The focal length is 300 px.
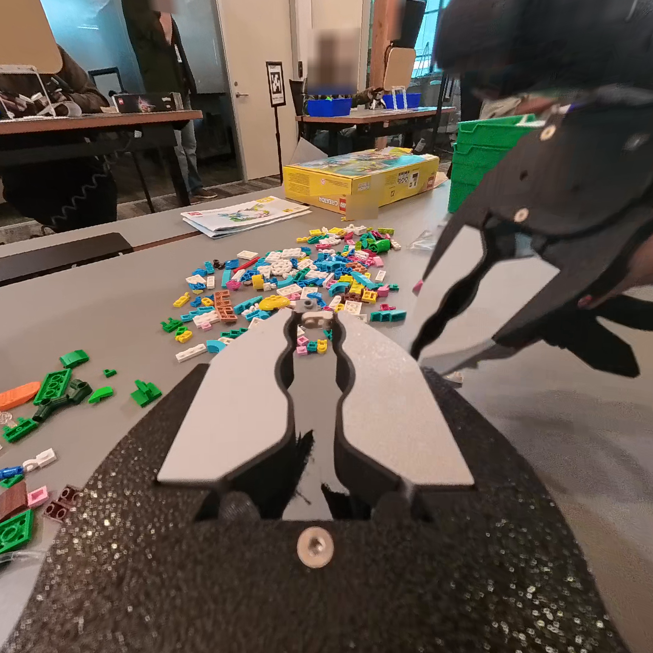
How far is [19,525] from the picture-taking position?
0.469 ft

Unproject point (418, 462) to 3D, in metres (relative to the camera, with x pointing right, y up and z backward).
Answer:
(0.020, -0.030, -0.067)

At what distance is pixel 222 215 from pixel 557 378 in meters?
0.521

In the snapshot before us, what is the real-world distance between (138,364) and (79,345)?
2.80 inches

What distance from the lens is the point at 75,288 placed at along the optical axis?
344 millimetres

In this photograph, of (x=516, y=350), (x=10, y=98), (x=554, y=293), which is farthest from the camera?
(x=10, y=98)

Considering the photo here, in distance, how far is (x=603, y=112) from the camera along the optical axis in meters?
0.140

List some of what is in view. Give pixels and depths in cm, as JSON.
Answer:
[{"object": "grey table", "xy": [106, 326], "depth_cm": 28.5}, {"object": "yellow lego box", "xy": [358, 181], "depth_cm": 51.5}]

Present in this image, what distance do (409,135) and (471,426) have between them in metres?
3.352

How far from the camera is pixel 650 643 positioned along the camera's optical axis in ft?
0.390

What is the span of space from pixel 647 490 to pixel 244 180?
4.525 metres

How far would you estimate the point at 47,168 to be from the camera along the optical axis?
1282 mm

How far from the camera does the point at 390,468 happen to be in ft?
0.214

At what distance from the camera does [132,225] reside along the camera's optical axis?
1.725 feet

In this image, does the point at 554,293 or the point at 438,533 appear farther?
the point at 554,293

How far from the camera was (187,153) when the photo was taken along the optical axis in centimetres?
328.1

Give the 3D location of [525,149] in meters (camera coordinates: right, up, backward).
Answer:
(0.102, 0.091, -0.166)

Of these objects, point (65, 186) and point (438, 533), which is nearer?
point (438, 533)
